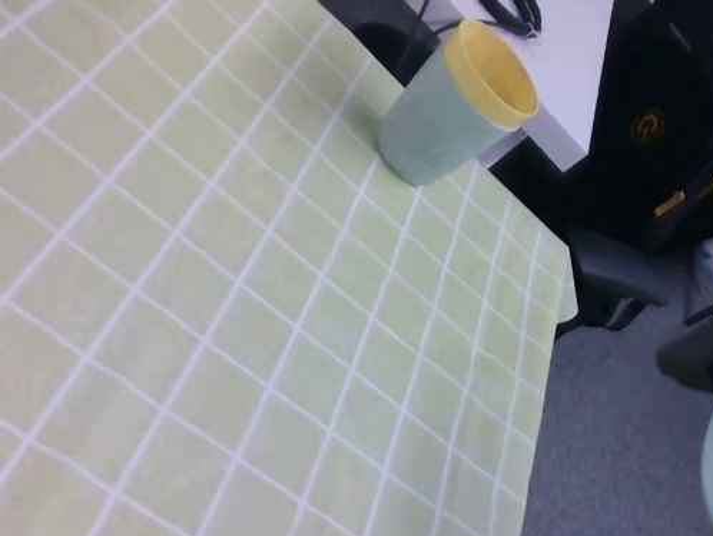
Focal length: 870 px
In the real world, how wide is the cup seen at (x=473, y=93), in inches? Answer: Somewhere near 2.5 inches.
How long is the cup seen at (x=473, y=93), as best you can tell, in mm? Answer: I'd guess 106 millimetres.
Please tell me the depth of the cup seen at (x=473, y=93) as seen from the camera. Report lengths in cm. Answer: 51.3 centimetres, roughly.
